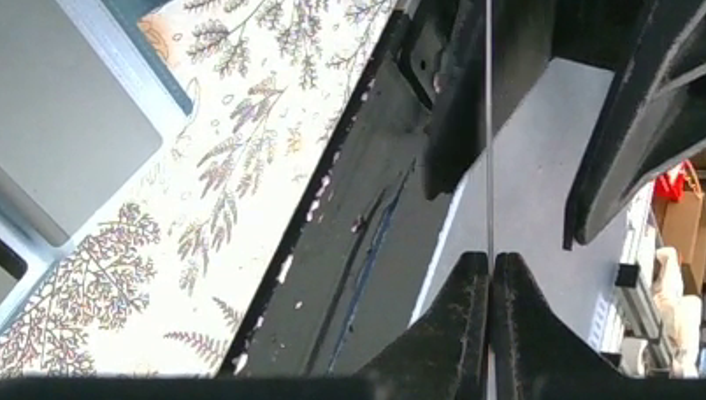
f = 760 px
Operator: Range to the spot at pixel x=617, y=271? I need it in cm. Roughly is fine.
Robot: It's about 84cm away.
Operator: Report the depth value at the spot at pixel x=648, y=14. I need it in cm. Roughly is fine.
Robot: Looks like 15cm.
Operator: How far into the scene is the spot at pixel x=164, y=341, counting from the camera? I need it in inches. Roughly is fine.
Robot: Around 13in.
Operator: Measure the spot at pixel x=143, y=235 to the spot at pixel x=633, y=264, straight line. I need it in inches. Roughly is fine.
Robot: Roughly 27in.
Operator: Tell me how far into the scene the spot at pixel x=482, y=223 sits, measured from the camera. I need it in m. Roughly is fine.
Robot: That's 0.55m.
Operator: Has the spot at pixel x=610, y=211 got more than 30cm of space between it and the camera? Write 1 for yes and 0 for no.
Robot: 0
